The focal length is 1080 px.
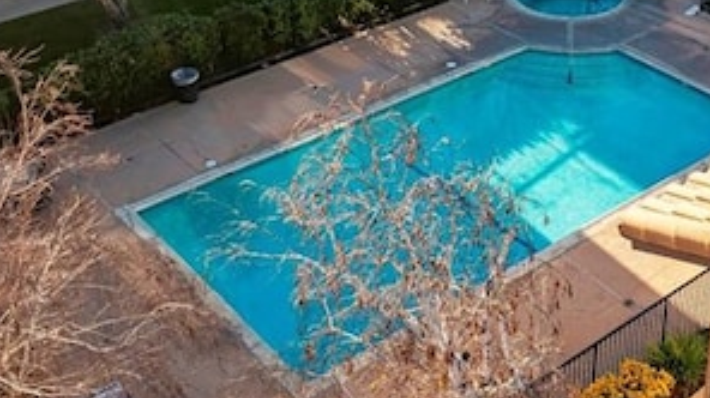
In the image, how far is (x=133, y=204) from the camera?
21648 mm

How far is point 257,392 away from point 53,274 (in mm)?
5529

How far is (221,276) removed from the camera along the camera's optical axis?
20240 mm

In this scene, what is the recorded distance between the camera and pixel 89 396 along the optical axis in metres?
14.1

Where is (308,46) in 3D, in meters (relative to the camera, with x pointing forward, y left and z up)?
(26.47, 1.13, 3.73)

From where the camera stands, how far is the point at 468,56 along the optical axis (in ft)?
85.2

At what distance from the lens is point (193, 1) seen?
28623 mm

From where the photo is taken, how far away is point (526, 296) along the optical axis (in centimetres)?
1351

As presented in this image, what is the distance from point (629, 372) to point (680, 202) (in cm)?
747

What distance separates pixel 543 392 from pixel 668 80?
12833 mm

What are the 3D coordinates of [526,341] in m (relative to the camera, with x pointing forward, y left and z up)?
(13.82, -2.20, -1.82)

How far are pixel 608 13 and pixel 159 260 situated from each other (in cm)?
1399

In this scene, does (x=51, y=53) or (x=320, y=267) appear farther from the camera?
(x=51, y=53)

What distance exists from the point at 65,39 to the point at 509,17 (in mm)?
11060

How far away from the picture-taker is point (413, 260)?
11.6m

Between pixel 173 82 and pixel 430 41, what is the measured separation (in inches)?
252

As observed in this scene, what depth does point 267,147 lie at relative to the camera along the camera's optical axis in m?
23.1

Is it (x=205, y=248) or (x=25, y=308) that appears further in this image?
(x=205, y=248)

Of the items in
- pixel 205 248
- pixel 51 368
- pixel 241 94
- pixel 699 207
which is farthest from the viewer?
pixel 241 94

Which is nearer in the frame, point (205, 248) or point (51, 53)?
point (205, 248)

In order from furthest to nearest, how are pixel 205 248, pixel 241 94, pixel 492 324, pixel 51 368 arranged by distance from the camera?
pixel 241 94
pixel 205 248
pixel 51 368
pixel 492 324

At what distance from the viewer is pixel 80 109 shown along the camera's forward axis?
2377cm

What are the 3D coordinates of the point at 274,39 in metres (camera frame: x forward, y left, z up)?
(25.79, 1.89, 3.80)
